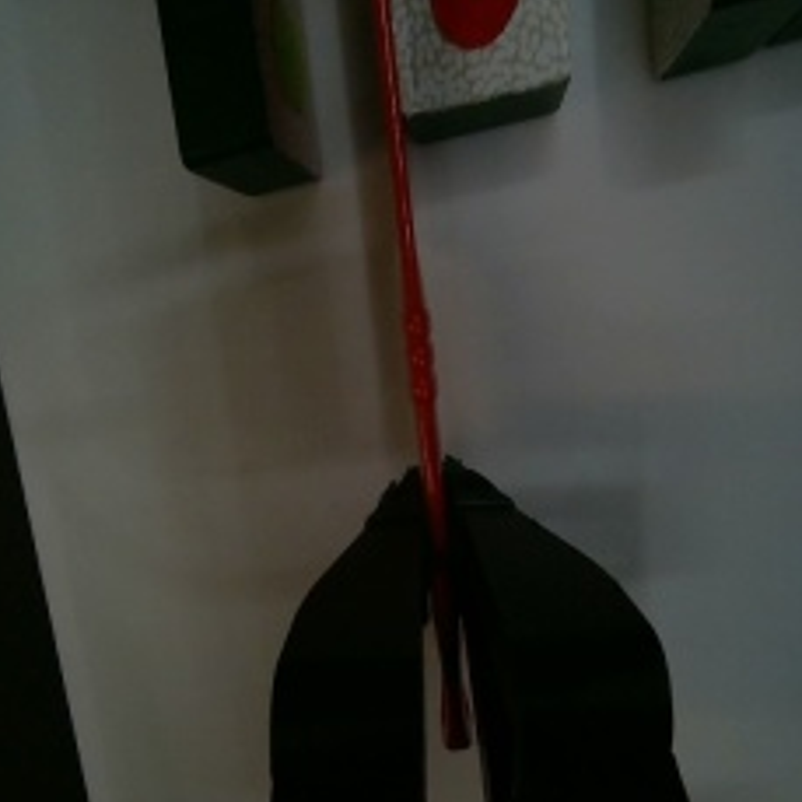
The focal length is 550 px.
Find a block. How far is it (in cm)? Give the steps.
Position in the image: (464, 78)
Edges: (401, 70), (569, 70)
Span in pixels = 569 − 401 = 168 px
True span ≈ 3.5 cm
Distance from the camera = focal length × true span ÷ span in pixels = 550 × 3.5 ÷ 168 = 11.5 cm
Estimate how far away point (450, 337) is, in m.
0.148
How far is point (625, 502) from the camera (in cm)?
15.0
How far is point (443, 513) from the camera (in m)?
0.117
